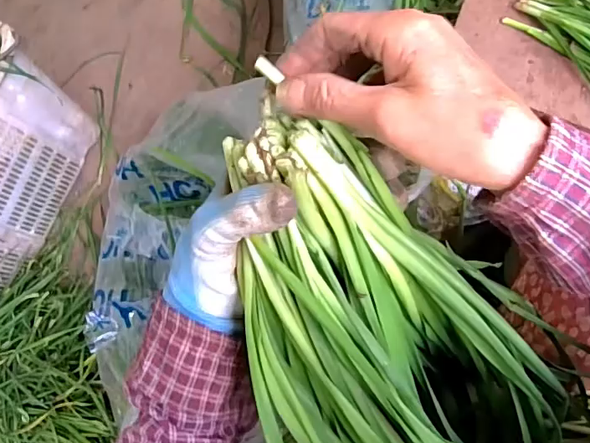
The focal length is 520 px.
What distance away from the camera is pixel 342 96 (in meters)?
0.220

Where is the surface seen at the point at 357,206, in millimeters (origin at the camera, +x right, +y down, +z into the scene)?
(31, -8, 250)

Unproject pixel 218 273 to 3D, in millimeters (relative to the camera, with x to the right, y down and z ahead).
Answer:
(-42, 28, 280)

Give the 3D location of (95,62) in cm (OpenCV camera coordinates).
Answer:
(-48.8, -37.9, 113.3)

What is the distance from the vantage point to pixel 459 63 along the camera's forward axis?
7.94 inches

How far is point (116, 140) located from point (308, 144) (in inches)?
35.15

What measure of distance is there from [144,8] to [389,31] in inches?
43.15

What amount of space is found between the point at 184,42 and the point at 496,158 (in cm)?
97.5

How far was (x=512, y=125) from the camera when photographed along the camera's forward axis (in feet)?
0.634

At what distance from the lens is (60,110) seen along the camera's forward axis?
2.892 ft

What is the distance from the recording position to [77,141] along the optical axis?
989 mm

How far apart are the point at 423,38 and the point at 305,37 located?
61 mm

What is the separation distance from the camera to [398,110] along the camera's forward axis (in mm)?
205

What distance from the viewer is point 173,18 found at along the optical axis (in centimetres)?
107.9

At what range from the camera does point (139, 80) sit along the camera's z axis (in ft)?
3.471

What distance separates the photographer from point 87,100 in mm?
1093
